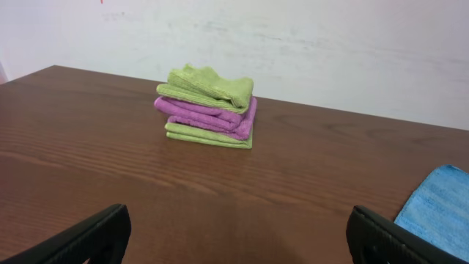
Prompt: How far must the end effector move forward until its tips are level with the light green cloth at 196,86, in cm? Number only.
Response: 31.2

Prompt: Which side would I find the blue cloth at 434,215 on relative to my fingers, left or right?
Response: right

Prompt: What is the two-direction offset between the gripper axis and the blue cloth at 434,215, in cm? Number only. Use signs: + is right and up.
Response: [28.5, -18.4]

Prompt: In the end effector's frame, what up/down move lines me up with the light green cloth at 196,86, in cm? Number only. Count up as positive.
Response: -3.2

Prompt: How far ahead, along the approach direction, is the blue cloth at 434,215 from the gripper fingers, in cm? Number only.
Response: 18.2

